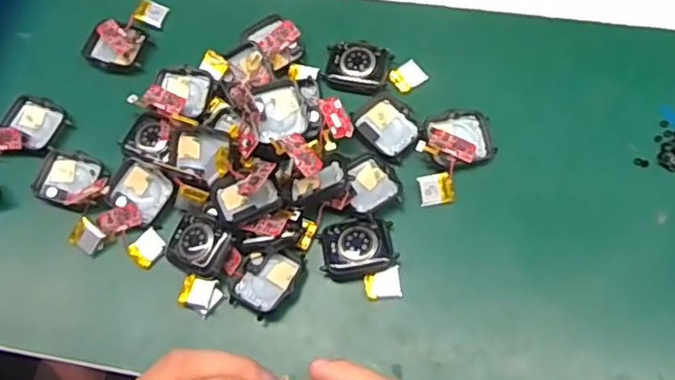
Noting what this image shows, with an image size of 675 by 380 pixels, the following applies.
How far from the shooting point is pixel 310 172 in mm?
397

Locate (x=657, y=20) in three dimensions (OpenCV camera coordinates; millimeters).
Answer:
(228, -121, 452)

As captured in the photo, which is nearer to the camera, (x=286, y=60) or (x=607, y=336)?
(x=607, y=336)

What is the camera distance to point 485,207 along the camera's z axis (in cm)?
41.1

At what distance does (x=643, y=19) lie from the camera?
453 mm

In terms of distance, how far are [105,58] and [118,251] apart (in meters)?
0.150

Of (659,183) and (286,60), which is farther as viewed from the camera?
(286,60)

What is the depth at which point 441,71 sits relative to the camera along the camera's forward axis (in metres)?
0.453

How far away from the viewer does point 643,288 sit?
0.389 meters

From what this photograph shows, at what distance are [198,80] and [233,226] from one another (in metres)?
0.114

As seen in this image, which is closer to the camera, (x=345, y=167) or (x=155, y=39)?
(x=345, y=167)

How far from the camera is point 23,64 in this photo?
47.2 cm

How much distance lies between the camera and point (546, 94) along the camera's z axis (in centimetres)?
44.1

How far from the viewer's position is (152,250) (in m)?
0.411

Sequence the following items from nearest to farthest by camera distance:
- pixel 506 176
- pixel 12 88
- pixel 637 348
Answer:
pixel 637 348 → pixel 506 176 → pixel 12 88

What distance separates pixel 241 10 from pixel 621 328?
34.6cm

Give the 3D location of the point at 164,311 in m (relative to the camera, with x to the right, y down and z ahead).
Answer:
(-0.108, 0.076, 0.397)

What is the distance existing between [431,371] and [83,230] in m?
0.238

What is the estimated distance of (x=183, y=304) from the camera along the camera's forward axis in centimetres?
39.5

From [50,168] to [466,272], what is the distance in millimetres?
287

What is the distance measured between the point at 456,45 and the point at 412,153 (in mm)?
96

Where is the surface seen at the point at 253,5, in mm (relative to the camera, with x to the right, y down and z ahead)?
(-65, -142, 489)

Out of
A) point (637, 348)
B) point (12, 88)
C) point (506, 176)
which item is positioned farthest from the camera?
point (12, 88)
